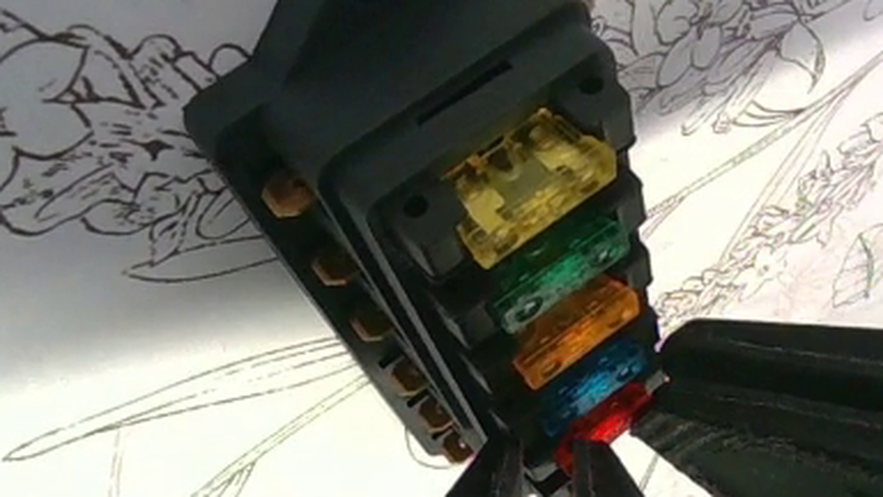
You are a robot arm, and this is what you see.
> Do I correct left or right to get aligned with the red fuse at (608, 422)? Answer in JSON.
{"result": "right"}
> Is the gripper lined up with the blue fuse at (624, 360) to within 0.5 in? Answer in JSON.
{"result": false}
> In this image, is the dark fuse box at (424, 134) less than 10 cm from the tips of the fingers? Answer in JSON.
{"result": true}
